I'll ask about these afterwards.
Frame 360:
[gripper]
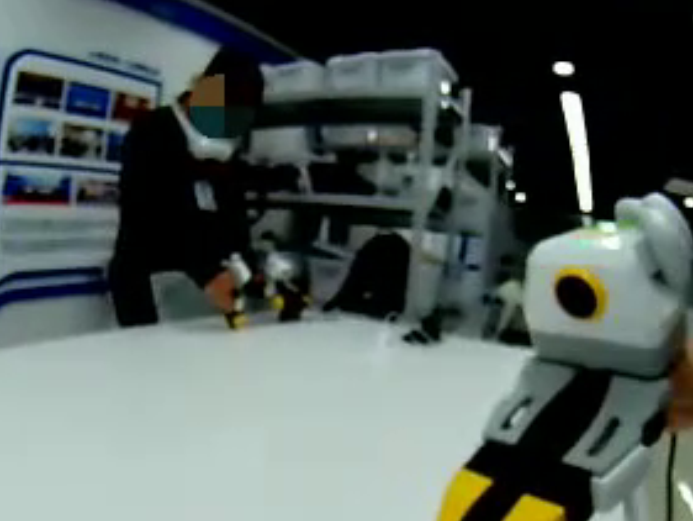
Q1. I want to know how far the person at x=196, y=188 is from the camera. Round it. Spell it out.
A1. One hundred fifty-six centimetres.

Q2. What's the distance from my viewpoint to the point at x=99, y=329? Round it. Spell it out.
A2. Two hundred forty-five centimetres.

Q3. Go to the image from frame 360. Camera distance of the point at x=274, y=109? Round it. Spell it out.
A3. Three hundred three centimetres.

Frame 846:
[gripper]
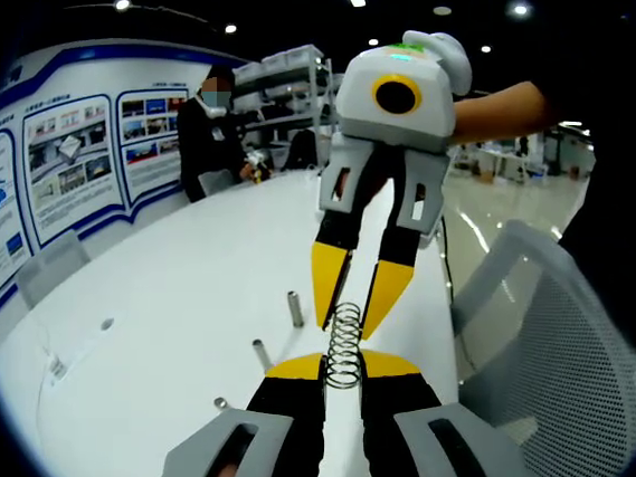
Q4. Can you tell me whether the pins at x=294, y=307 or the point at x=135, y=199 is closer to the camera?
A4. The pins at x=294, y=307.

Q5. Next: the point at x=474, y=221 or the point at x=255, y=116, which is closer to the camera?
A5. The point at x=255, y=116.

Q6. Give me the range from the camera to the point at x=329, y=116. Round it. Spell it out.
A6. Two hundred sixty centimetres.

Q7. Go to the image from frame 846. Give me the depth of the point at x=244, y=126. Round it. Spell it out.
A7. Two hundred seventeen centimetres.

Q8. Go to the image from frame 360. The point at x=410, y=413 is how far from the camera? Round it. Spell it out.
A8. Eighty-two centimetres.

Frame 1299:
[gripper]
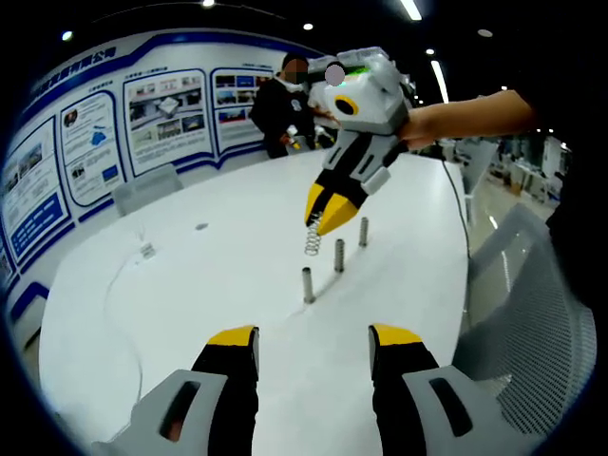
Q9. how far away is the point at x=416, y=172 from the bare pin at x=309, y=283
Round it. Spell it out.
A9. Ninety-five centimetres.

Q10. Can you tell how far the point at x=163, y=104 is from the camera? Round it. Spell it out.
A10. One hundred twenty-nine centimetres.

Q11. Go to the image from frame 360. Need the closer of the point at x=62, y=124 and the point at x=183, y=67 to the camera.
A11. The point at x=62, y=124.

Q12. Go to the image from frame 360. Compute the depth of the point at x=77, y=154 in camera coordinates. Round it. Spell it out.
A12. Two hundred twenty-six centimetres.

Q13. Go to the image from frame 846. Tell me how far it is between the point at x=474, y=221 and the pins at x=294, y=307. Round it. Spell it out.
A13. Two hundred ninety-four centimetres.

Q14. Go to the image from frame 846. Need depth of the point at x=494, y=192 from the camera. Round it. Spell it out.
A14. Three hundred thirty-four centimetres.

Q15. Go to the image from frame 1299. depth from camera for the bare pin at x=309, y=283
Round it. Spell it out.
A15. Twenty-six centimetres.

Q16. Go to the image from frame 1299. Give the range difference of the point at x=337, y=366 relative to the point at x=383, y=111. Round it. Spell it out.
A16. Three centimetres.

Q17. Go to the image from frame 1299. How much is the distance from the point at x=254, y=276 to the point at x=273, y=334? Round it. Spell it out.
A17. Twelve centimetres.

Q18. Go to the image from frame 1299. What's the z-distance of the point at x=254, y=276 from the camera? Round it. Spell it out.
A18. Thirty-three centimetres.

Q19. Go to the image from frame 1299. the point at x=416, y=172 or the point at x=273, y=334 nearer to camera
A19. The point at x=273, y=334.

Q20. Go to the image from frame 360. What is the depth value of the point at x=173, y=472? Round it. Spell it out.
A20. Fifty-one centimetres.

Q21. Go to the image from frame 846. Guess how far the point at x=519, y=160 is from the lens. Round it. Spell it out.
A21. Three hundred thirty-nine centimetres.

